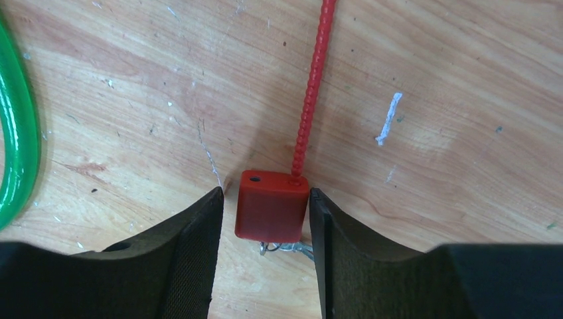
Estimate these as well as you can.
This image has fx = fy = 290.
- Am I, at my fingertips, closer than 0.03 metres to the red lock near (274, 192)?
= yes
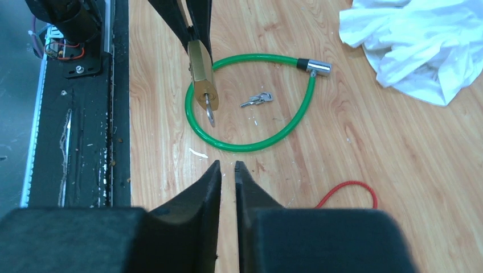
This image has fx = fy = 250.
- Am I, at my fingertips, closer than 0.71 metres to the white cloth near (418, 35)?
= yes
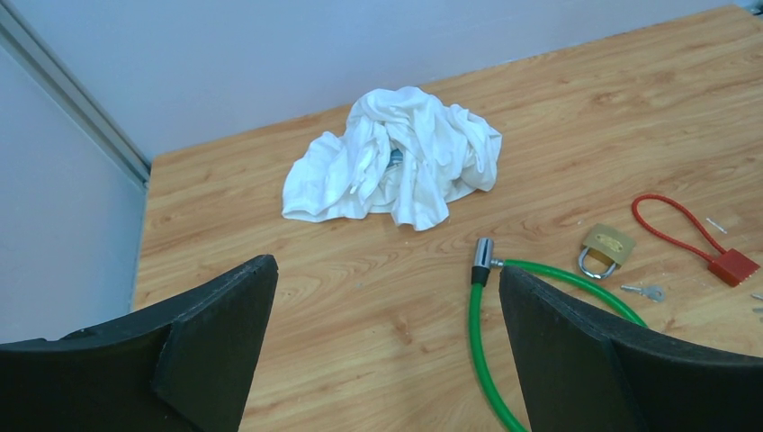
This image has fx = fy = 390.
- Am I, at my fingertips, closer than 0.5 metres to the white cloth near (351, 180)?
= yes
